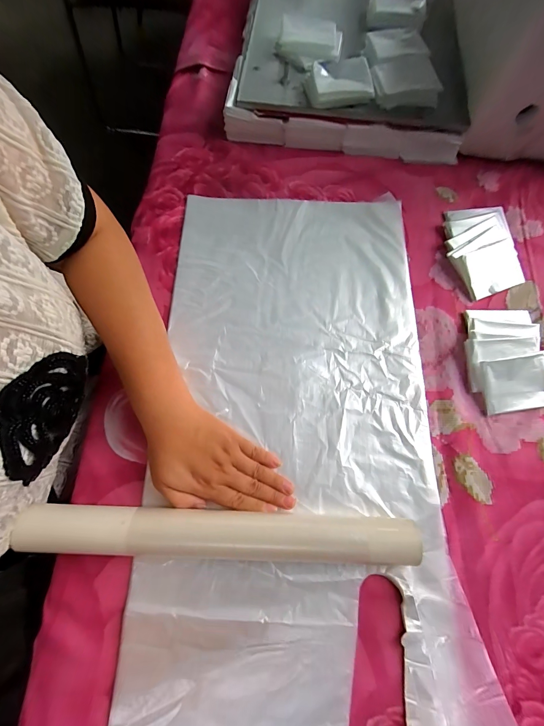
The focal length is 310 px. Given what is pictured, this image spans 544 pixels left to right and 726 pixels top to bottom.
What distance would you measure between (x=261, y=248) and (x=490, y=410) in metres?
0.341

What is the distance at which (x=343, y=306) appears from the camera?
1.273 feet

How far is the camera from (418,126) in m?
0.422

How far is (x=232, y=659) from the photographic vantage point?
0.893ft

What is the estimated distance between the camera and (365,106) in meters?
0.433

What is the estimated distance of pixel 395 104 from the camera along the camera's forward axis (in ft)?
1.394

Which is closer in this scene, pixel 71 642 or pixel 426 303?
pixel 71 642

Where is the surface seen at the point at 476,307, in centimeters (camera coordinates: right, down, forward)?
(26.4, -7.1, 40.0)

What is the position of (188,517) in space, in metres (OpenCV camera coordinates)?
(-0.077, 0.143, 0.287)

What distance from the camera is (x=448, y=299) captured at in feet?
1.324

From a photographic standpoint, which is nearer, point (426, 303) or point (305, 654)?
point (305, 654)

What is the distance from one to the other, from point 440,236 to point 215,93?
0.398 meters

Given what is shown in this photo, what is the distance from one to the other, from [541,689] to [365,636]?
0.161 meters

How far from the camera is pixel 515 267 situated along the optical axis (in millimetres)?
412

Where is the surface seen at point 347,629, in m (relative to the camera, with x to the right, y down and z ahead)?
(0.069, 0.242, 0.280)

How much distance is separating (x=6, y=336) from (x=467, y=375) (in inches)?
17.38

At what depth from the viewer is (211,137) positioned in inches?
18.35

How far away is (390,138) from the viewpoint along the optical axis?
0.436 meters

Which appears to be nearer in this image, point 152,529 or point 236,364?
point 152,529

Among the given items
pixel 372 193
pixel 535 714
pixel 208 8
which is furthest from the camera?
pixel 208 8

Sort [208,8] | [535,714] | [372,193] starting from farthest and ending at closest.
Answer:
[208,8] > [372,193] > [535,714]

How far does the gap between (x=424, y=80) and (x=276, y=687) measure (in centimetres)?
69.0

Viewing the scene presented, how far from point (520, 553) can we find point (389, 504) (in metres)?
0.137
